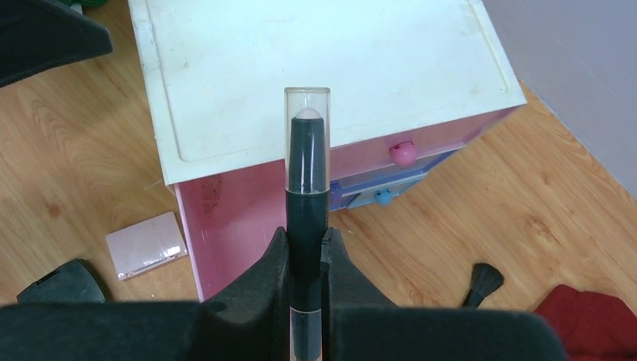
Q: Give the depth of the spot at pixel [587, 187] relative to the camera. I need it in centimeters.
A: It's 51.1 cm away.
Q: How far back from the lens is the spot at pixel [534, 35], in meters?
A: I'd say 0.491 m.
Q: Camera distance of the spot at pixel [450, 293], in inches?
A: 17.4 in, roughly.
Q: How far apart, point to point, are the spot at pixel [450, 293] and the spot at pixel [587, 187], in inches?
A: Close to 10.3 in.
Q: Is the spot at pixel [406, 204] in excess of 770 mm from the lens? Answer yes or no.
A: no
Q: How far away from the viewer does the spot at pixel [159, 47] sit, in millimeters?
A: 216 mm or so.
